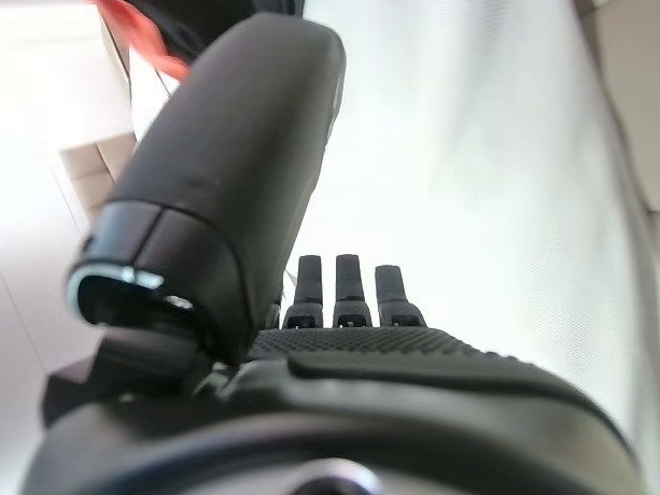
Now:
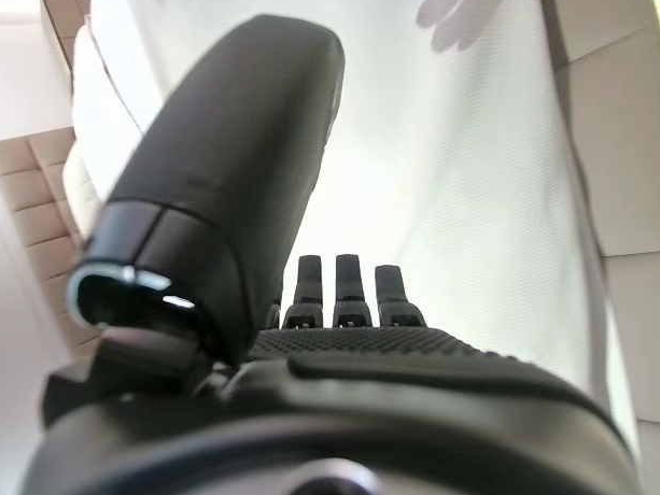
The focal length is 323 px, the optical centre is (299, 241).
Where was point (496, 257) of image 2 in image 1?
[522, 214]
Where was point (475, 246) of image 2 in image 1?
[498, 204]
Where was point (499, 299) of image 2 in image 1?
[526, 257]
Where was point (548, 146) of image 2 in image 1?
[576, 95]
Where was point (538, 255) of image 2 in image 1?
[568, 209]
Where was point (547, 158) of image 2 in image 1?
[575, 108]
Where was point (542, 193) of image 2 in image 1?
[570, 144]
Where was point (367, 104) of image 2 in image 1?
[383, 70]
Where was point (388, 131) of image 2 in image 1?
[404, 95]
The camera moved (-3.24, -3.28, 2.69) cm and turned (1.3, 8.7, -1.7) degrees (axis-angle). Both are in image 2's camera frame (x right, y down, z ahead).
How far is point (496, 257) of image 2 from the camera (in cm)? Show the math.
Same point in image 1: (522, 214)
Lens distortion: small
Corrected for the turn = (522, 214) rotated by (-1.3, -8.7, 1.7) degrees = (456, 229)
Disparity in x = 456 - 496 = -40 px
Pixels from centre = 456 - 299 = 157 px
Depth = (focal length * move right - pixels from centre * move ahead) / disparity = (323 * (-3.24) - 157 * 2.69) / (-40) = (-1046.52 - 422.33) / (-40) = -1468.85 / (-40) = 36.7 cm
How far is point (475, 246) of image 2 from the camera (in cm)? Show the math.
Same point in image 1: (498, 204)
Lens distortion: small
Corrected for the turn = (498, 204) rotated by (-1.3, -8.7, 1.7) degrees = (436, 219)
Disparity in x = 436 - 475 = -39 px
Pixels from centre = 436 - 299 = 137 px
Depth = (focal length * move right - pixels from centre * move ahead) / disparity = (323 * (-3.24) - 137 * 2.69) / (-39) = (-1046.52 - 368.53) / (-39) = -1415.05 / (-39) = 36.3 cm
